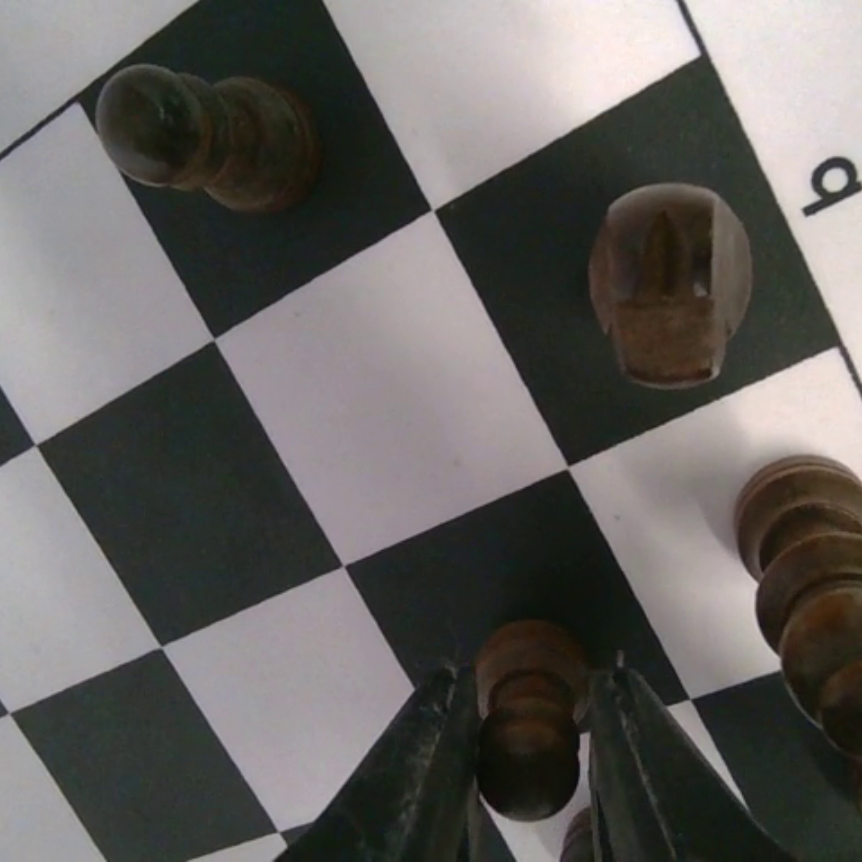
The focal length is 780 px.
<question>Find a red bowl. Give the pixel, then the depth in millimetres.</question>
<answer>no red bowl in view</answer>
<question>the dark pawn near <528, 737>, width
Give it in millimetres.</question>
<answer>11</answer>
